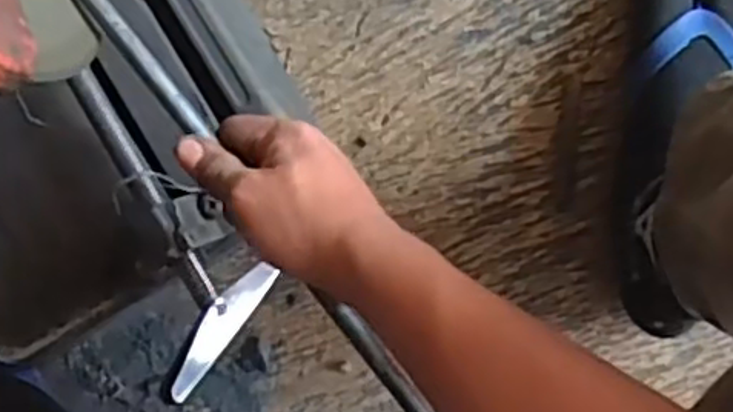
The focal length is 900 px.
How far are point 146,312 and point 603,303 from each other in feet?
1.073

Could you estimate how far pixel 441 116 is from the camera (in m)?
0.636

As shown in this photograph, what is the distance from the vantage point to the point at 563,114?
61.9 centimetres

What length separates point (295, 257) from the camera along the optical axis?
0.411m

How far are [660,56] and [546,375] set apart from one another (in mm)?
329

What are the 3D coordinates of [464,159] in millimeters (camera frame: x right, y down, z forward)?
(70, -34, 637)

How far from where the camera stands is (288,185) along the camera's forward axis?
42.2 cm

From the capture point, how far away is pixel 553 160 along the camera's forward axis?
628mm

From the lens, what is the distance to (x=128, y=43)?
45.8 cm

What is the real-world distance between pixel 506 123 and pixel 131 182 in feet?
0.844

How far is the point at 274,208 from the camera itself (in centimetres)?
41.8

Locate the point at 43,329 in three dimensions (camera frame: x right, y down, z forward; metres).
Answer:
(-0.213, 0.080, 0.616)

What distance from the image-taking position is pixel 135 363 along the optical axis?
67.8cm

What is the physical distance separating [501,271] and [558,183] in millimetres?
73

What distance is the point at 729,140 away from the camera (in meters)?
0.423

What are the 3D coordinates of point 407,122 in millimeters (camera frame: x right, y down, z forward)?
(30, -61, 639)

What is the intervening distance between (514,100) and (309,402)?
0.259 meters
